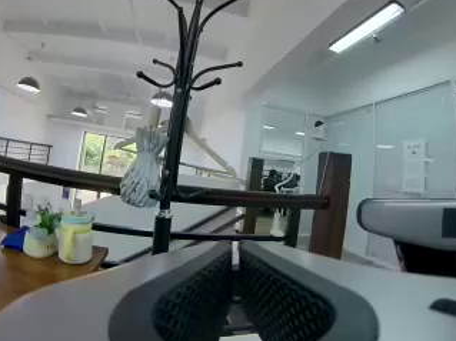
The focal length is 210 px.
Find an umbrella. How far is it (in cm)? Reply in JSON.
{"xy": [146, 171], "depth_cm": 54.8}
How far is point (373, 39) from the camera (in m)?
2.577
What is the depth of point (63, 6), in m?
2.954
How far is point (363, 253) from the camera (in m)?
2.771
